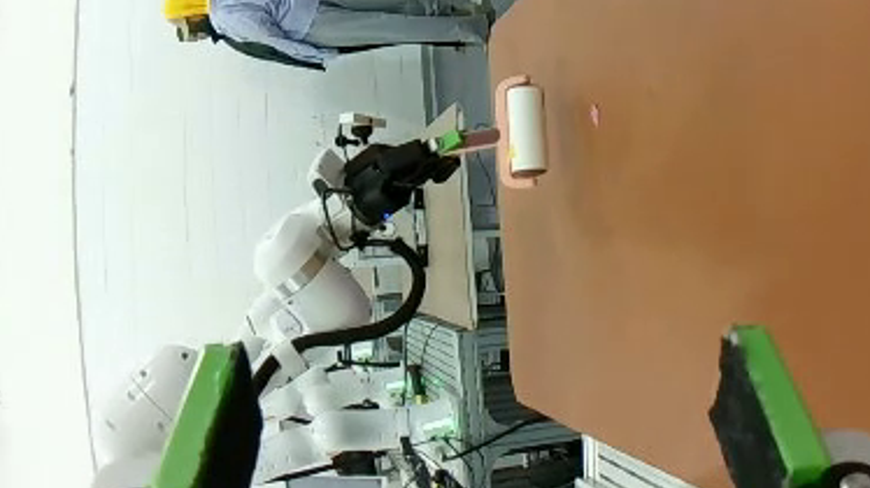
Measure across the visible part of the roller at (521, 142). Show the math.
Real size ≈ 13.4 cm
Endpoints: (518, 75), (523, 186)
Apparent size = √((523 - 518)² + (186 - 75)²) = 111 px
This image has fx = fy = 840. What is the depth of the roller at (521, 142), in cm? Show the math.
Depth = focal length · real size / apparent size = 840 · 13.4 / 111 = 101.4 cm
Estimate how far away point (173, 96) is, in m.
3.779
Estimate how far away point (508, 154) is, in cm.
100.3
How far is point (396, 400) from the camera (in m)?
2.686
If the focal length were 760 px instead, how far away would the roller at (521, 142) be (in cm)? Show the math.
Depth = focal length · real size / apparent size = 760 · 13.4 / 111 = 91.7 cm
